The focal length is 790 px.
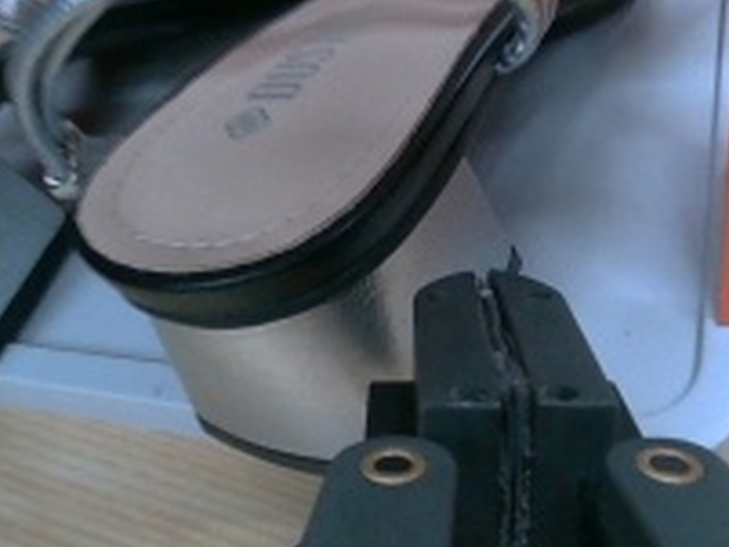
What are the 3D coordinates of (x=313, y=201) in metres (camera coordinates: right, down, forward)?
(-0.006, -0.008, 0.091)

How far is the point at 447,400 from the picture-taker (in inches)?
2.84

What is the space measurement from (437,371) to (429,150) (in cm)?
3.1

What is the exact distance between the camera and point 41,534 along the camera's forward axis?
0.519 ft

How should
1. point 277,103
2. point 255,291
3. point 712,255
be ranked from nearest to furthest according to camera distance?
point 255,291 < point 277,103 < point 712,255

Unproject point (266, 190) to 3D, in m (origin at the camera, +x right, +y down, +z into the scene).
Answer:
(-0.011, -0.010, 0.095)

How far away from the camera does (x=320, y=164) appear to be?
0.316 feet

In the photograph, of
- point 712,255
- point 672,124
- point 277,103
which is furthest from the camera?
point 672,124

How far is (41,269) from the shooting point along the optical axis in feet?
0.610

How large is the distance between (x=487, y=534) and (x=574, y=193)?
0.105 metres

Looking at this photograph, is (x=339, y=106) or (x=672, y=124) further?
(x=672, y=124)

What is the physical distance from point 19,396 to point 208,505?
5.5 centimetres

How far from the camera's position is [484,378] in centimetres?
7.5

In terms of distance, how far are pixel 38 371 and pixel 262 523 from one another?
0.203 feet

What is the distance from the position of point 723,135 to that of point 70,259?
5.90 inches

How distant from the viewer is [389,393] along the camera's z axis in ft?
0.282

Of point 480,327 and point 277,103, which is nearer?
point 480,327

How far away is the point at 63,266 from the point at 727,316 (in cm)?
14.7

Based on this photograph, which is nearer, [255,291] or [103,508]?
[255,291]

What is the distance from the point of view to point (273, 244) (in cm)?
8.8

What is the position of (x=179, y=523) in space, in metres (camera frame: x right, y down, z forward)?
(-0.035, 0.047, 0.151)

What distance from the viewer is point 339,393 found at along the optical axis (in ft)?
0.349

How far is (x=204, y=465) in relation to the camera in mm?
157
